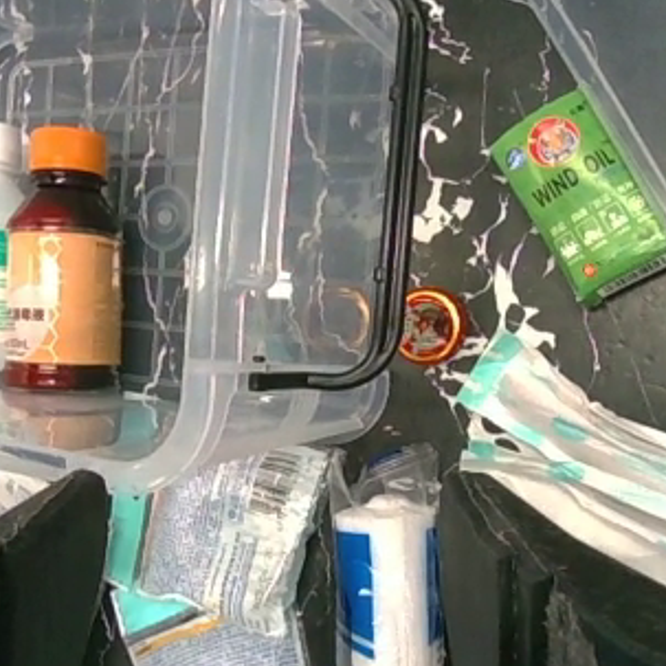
Drawing a vertical divider line midway between the bandage roll at (387,614) and the green sachet at (581,194), which side of it is the green sachet at (581,194) on, left or right?
[A] right
[B] left
[A] right
Would a person facing the camera need to reach to their left to get the green sachet at (581,194)?
[A] yes
[B] no
[A] yes
Were the wrist camera rolled upside down about its lens axis, would the bandage roll at (387,614) show up to the right or left of the brown bottle at (64,260)?
[A] left
[B] right
[A] left
